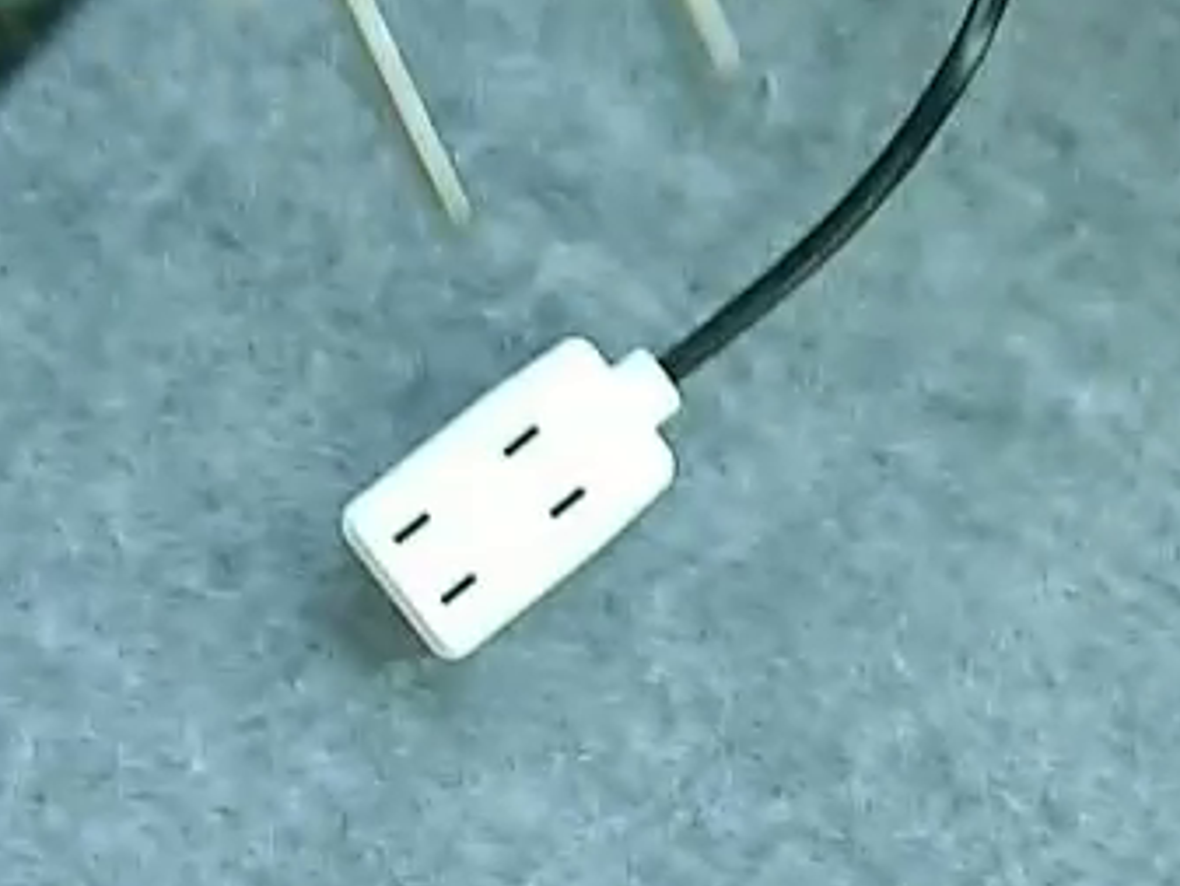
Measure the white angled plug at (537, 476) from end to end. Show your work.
Physical span ≈ 5.7 cm
Edges: (388, 596), (665, 375)
Span in pixels = √((665 − 388)² + (596 − 375)²) = 354 px
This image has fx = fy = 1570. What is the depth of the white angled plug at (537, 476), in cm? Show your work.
Depth = focal length × physical span / span in pixels = 1570 × 5.7 / 354 = 25.3 cm
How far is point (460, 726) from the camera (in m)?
0.27
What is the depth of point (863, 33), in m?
0.27
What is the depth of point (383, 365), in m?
0.27
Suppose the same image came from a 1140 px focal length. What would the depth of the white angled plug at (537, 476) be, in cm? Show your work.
Depth = focal length × physical span / span in pixels = 1140 × 5.7 / 354 = 18.4 cm
